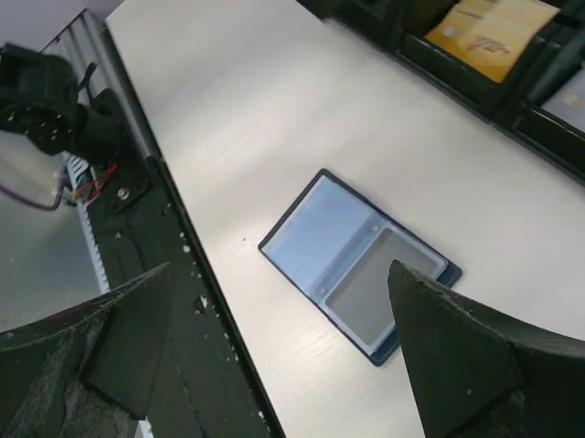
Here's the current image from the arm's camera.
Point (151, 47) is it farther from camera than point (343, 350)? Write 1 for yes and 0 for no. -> 1
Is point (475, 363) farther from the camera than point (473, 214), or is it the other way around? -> Point (473, 214)
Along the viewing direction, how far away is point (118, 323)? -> About 3.8 inches
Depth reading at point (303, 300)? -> About 13.0 inches
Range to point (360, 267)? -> About 12.0 inches
